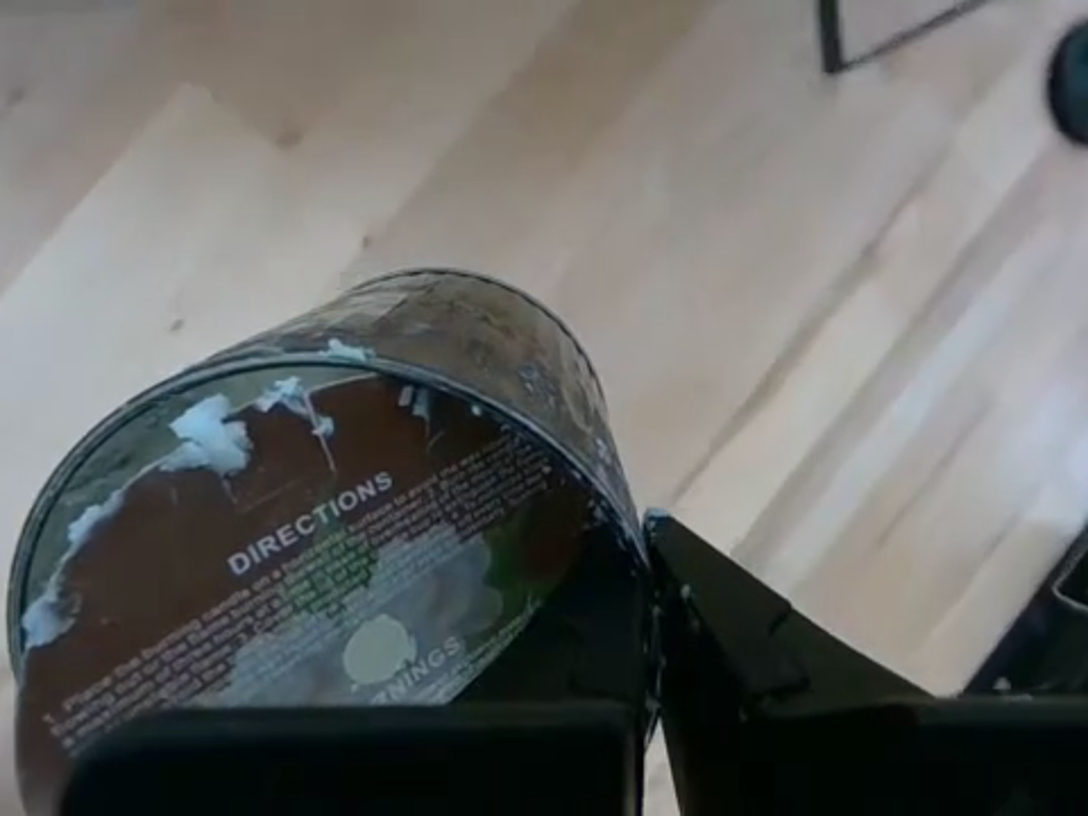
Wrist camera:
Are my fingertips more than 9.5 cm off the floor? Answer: Yes
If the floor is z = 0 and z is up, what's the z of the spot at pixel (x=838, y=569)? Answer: 0 cm
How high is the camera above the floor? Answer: 33 cm
